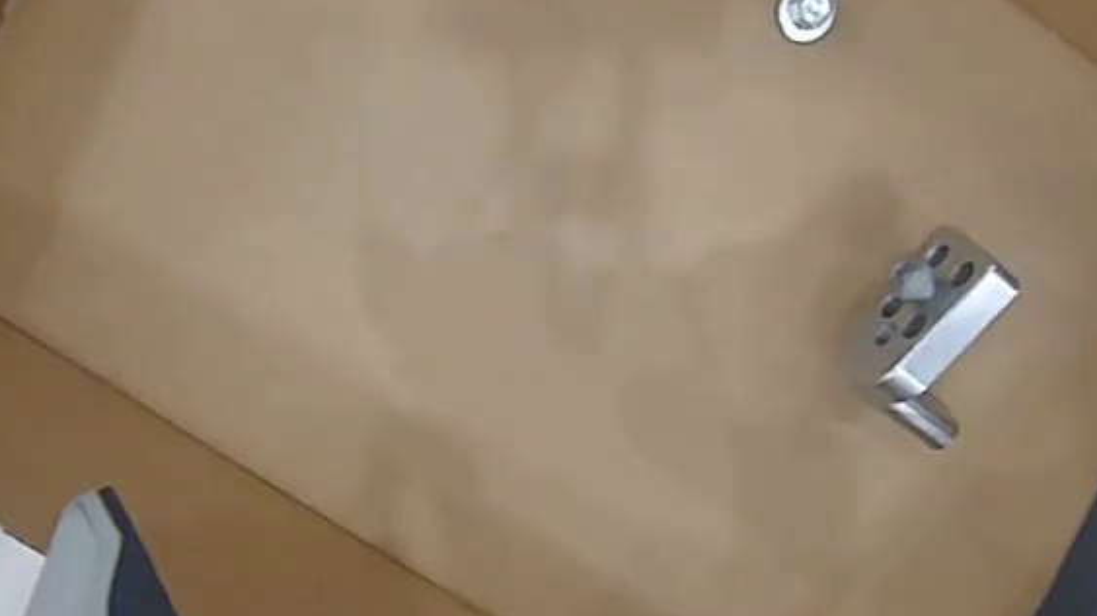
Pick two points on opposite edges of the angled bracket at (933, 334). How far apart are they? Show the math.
Physical size ≈ 4.0 cm
Edge pixels: (887, 410), (986, 251)
Size in the image = √((986 − 887)² + (410 − 251)²) = 187 px
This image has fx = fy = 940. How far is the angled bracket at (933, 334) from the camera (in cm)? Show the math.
Distance = focal length × physical size / size in the image = 940 × 4.0 / 187 = 20.1 cm
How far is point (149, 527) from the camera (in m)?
0.217
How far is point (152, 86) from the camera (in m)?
0.221
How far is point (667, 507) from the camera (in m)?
0.249
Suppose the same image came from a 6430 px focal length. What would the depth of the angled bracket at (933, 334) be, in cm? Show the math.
Distance = focal length × physical size / size in the image = 6430 × 4.0 / 187 = 137.5 cm
